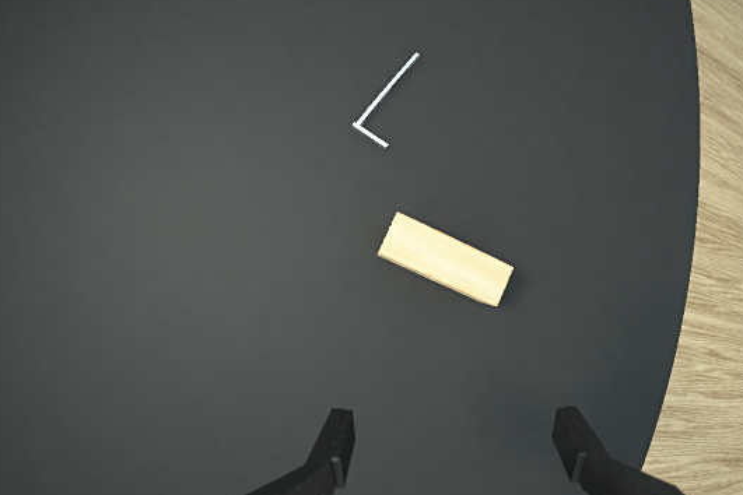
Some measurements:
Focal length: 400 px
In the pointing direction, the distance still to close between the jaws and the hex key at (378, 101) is 174 mm.
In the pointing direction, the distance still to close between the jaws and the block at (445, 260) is 118 mm.
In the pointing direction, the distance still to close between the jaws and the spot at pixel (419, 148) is 173 mm.
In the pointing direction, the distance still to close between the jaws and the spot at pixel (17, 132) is 134 mm.
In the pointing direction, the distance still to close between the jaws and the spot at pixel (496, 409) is 133 mm.
